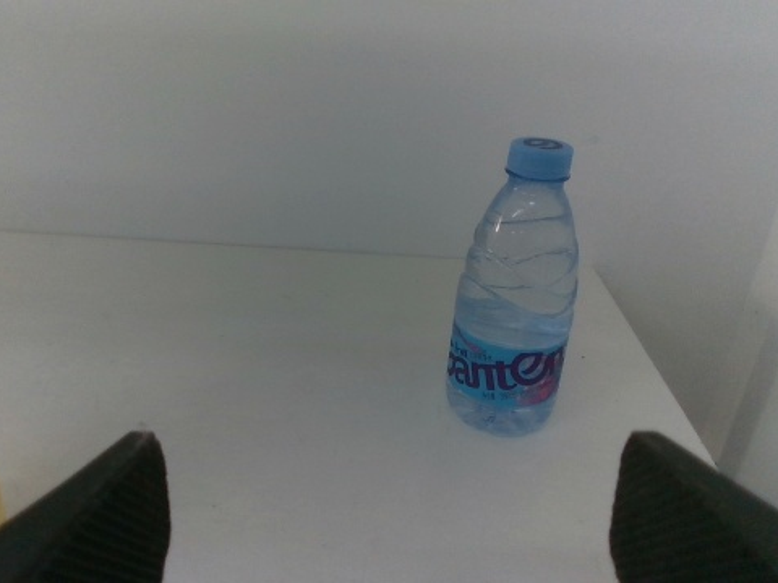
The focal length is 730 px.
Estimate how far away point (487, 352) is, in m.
0.385
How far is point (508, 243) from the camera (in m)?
0.366
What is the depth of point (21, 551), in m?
0.079
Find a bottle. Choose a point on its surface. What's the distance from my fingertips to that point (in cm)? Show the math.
Where the fingertips would meet: at (394, 484), depth: about 11.9 cm
Bottle: at (517, 285), depth: about 37.0 cm
Ahead = object depth - fingertip depth = 37.0 - 11.9 = 25.1 cm
Right of the fingertips: about 7.6 cm
Down from the fingertips: about -3.3 cm
Distance = sqrt(ahead^2 + right^2 + down^2) = sqrt(25.1^2 + 7.6^2 + (-3.3)^2) = 26.4 cm
